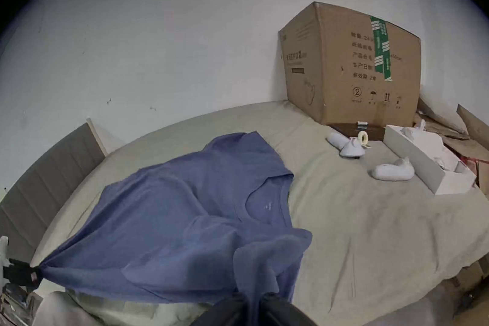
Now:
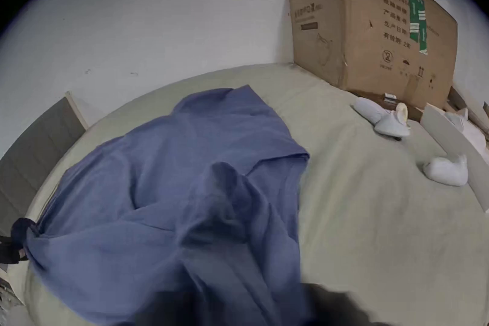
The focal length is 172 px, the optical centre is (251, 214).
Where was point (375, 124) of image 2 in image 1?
[341, 150]
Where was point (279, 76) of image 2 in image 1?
[277, 116]
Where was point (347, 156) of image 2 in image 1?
[317, 174]
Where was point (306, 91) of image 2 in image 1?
[296, 130]
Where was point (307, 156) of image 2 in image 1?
[292, 175]
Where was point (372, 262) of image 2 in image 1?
[328, 221]
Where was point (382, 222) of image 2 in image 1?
[334, 203]
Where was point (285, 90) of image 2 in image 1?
[281, 131]
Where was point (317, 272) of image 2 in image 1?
[299, 225]
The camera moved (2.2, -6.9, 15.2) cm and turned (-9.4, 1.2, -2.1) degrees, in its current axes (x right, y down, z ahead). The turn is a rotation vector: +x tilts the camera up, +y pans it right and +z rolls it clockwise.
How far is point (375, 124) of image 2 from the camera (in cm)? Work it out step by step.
In image 1: (341, 150)
Lens distortion: too large to triangulate
Estimated depth ≈ 23.0 cm
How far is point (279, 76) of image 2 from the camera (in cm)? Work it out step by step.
In image 1: (277, 116)
Lens distortion: too large to triangulate
Estimated depth ≈ 46.1 cm
